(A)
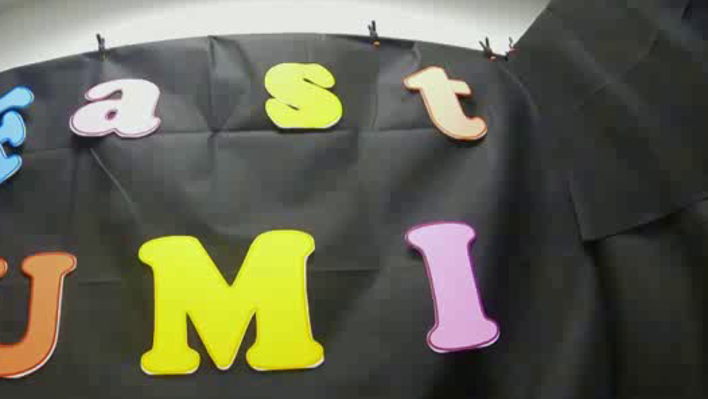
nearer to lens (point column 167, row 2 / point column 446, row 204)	Point column 446, row 204
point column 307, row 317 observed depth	75.0 cm
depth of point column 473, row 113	110.3 cm
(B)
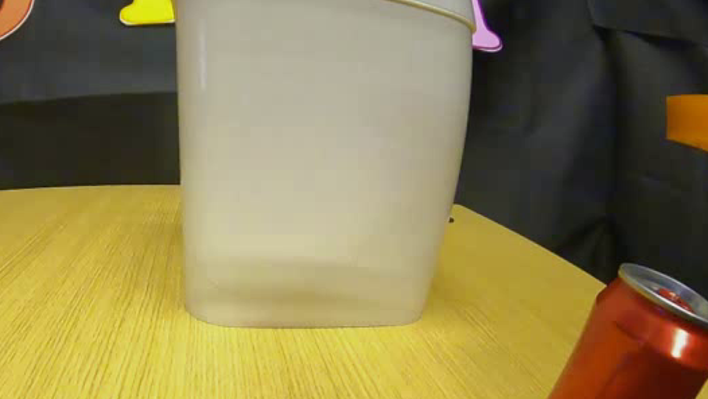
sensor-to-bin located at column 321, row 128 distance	23.3 cm
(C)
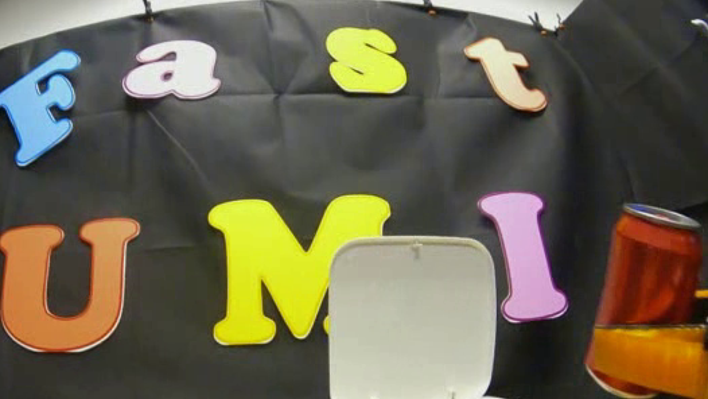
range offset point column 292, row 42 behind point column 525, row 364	19.4 cm
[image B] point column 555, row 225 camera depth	86.7 cm
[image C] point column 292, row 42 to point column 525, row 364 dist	90.4 cm
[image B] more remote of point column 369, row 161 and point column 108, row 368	Point column 369, row 161
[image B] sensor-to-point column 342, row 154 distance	24.1 cm
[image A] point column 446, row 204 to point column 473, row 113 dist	34.0 cm
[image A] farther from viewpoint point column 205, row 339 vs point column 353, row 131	Point column 353, row 131
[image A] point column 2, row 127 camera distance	76.3 cm
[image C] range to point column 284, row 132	86.3 cm
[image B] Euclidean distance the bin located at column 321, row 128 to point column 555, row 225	78.6 cm
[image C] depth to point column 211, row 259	72.0 cm
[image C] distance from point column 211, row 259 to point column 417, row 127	55.1 cm
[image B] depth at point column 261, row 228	23.6 cm
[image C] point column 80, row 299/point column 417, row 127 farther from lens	Point column 417, row 127
